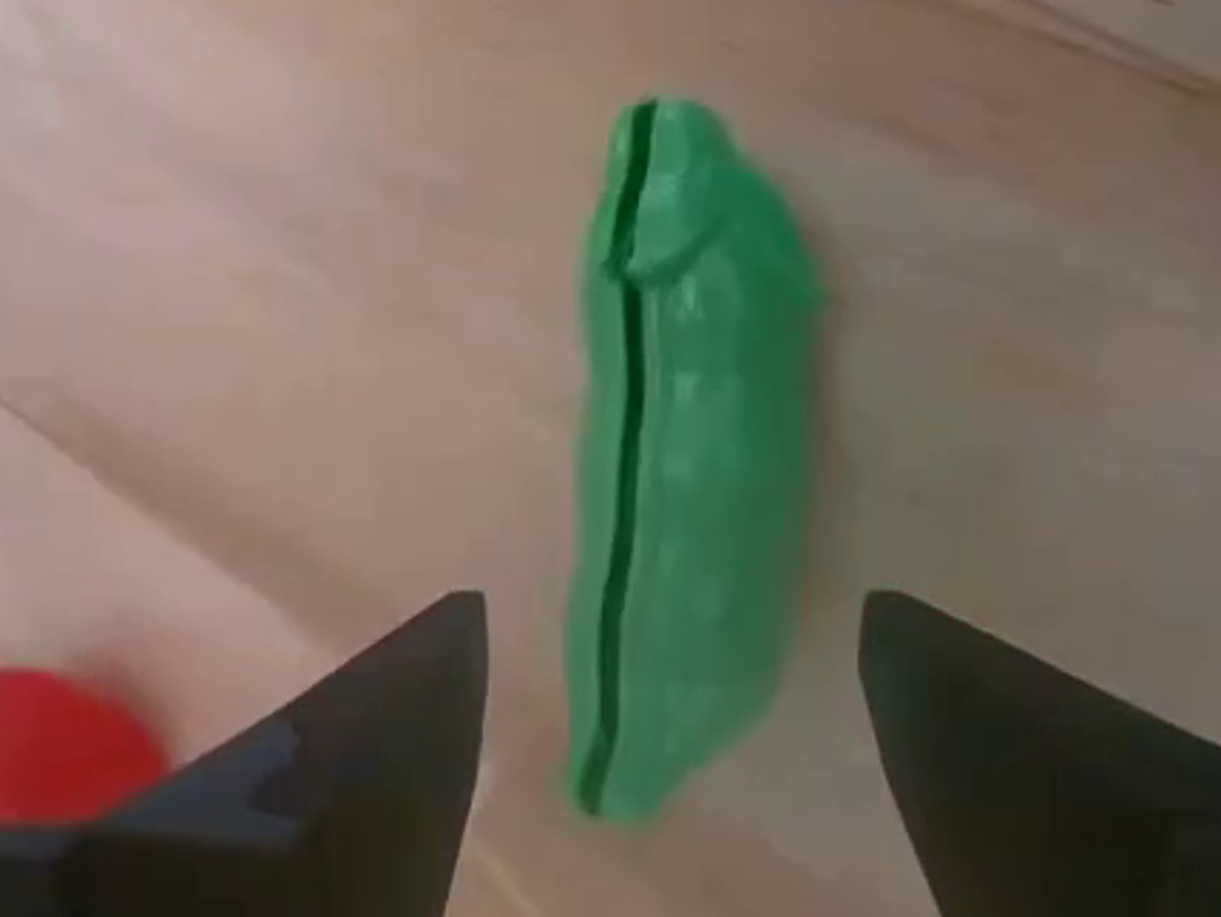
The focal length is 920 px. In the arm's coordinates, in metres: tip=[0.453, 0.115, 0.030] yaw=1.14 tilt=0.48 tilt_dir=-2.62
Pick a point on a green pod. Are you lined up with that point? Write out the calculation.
Green pod: at (680, 458)
Going straight down, the gripper lands at: (729, 588)
Gap right in the picture ≈ -0.007 m
Gap up in the picture ≈ 0.018 m
Picture right, in the arm's axes = (cos(yaw), sin(yaw)) = (cos(1.14), sin(1.14)) = (0.418, 0.909)
Picture up, in the arm's axes = (-sin(yaw), cos(yaw)) = (-0.909, 0.418)
Move = gap right · picture right + gap up · picture up = -0.007 · (0.418, 0.909) + 0.018 · (-0.909, 0.418) = (-0.019, 0.001) m
Goal = tip + move = (0.453, 0.115) + (-0.019, 0.001) = (0.434, 0.116) m
Distance to move = √((-0.019)² + 0.001²) = 0.019 m
Lined up (within 0.02 m)? 0.019 < 0.02, so yes
